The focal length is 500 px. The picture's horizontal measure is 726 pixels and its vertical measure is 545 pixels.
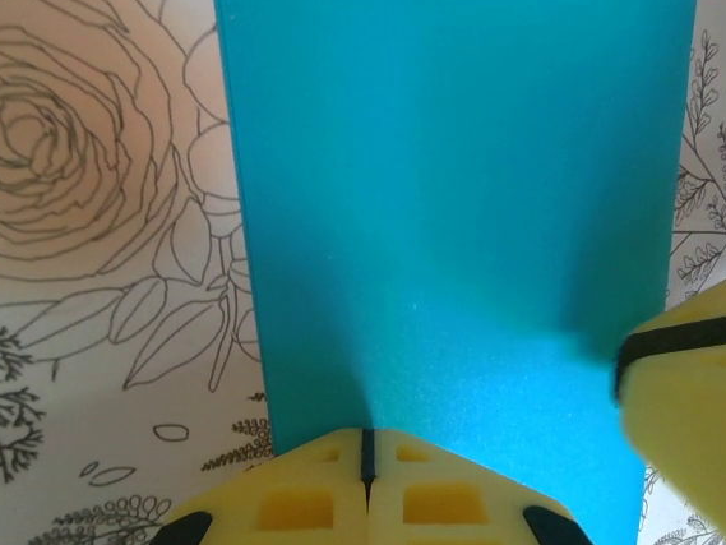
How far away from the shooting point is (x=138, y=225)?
0.068 metres

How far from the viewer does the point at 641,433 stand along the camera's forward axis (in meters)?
0.083

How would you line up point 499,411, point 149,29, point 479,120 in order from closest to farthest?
1. point 149,29
2. point 479,120
3. point 499,411

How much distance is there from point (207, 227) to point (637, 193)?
3.68 inches

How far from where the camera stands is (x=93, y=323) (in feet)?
0.225

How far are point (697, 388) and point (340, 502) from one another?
0.055m

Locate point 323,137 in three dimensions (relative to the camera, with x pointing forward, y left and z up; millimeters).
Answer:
(77, 6, 21)

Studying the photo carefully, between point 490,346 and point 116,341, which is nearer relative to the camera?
point 116,341

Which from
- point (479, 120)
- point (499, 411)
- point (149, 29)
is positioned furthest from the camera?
point (499, 411)

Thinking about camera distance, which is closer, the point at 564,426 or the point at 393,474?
the point at 393,474

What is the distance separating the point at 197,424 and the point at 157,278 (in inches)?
0.97

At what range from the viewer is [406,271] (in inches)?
3.49

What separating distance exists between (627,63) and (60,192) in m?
0.106

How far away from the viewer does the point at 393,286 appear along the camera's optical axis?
8.8 centimetres

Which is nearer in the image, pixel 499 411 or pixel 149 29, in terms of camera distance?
pixel 149 29

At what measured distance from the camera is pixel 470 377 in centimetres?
10.3

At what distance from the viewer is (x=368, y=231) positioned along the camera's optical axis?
84 mm

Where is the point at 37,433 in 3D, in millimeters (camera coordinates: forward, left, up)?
(68, 45, -22)

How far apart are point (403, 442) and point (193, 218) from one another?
0.163ft

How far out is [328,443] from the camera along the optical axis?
3.28 inches

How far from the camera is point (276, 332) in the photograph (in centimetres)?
8.1

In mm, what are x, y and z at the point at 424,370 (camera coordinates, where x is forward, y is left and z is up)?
(96, -12, -19)

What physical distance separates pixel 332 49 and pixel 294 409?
59mm
